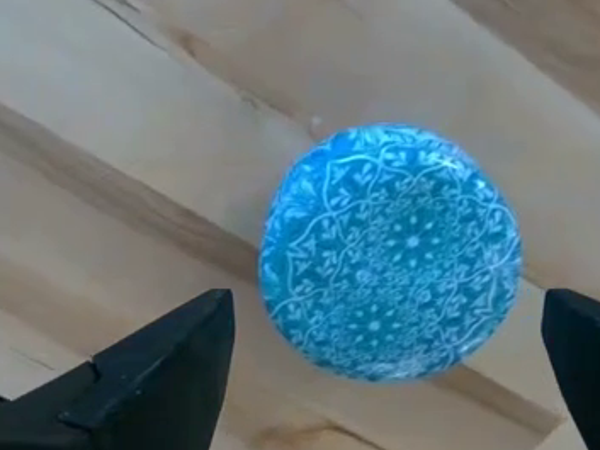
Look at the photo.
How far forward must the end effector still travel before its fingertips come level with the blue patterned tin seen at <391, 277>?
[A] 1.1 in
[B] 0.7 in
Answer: B
